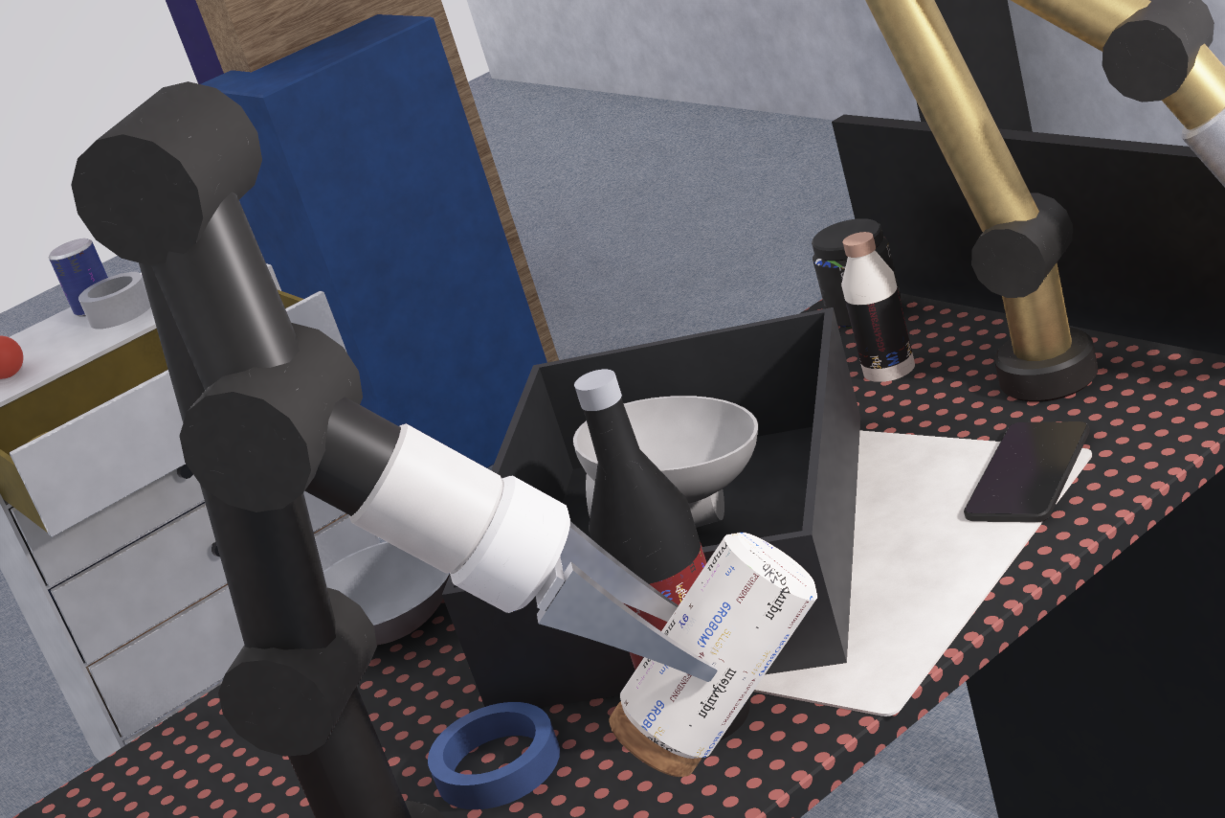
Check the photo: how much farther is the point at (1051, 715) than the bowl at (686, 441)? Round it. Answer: The depth offset of the point at (1051, 715) relative to the bowl at (686, 441) is 0.6 m.
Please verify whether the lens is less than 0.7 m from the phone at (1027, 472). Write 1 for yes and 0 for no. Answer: 0
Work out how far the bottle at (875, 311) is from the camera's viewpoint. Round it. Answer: The z-distance from the camera to the bottle at (875, 311) is 1.8 m.
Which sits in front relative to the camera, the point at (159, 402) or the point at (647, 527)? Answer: Of the point at (159, 402) and the point at (647, 527), the one in front from the camera's view is the point at (647, 527).
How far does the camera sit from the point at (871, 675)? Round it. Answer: The distance between the lens and the point at (871, 675) is 1.4 m.
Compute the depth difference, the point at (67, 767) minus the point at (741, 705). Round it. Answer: Along the viewing axis, the point at (67, 767) lies beyond the point at (741, 705) by 2.1 m.
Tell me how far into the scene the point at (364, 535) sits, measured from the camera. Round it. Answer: From the lens, the point at (364, 535) is about 3.2 m away.
